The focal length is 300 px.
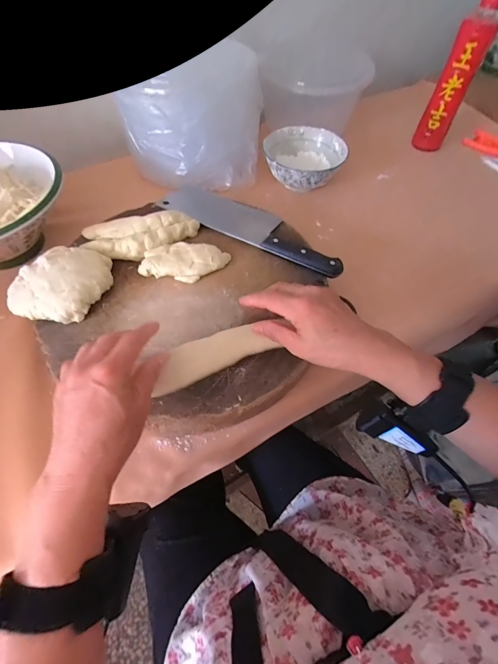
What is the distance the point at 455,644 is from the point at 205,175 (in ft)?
1.986

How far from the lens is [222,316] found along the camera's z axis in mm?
367

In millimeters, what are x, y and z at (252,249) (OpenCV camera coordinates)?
(5, -116, 427)

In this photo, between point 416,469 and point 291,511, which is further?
point 416,469

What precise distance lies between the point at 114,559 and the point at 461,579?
25.0 centimetres

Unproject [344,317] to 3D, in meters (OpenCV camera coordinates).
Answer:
(0.089, -0.013, 0.280)

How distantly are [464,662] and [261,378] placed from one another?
23.3 centimetres

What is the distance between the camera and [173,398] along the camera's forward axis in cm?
31.2

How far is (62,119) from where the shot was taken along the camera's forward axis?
572 millimetres

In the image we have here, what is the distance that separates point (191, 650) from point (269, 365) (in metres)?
0.327

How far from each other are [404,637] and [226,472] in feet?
2.750

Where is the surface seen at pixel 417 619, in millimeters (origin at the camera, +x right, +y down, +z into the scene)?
(105, 178, 186)

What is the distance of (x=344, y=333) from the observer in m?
0.273

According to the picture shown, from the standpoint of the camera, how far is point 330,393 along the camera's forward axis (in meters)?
0.361

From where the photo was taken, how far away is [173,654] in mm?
344

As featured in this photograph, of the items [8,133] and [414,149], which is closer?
[8,133]

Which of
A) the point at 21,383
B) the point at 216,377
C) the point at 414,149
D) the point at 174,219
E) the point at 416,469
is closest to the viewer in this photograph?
the point at 216,377

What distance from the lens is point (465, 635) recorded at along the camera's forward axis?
0.169 m

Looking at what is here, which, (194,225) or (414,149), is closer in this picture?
(194,225)

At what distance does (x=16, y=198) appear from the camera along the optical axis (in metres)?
0.403

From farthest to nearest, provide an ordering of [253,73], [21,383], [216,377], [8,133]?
1. [8,133]
2. [253,73]
3. [21,383]
4. [216,377]

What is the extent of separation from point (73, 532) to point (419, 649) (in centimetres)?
21.5

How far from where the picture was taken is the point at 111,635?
753 millimetres
